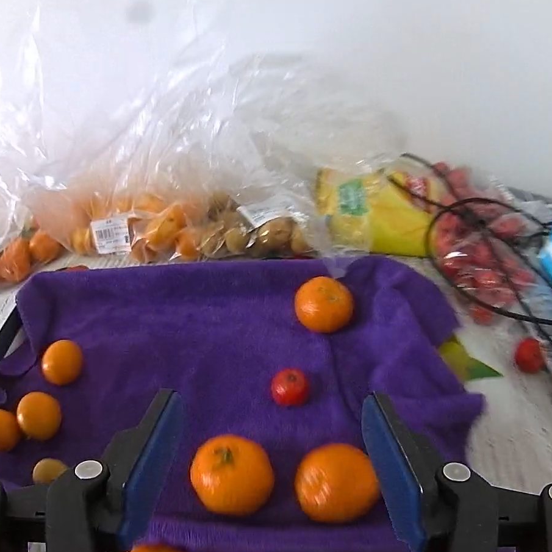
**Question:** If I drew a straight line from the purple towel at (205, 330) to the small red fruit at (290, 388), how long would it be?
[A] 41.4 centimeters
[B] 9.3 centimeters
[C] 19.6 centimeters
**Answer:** [B]

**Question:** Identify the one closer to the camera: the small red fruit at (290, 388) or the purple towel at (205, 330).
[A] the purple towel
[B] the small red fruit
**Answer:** [B]

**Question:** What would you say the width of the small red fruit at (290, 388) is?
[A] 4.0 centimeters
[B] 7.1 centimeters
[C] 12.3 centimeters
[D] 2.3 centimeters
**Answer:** [D]

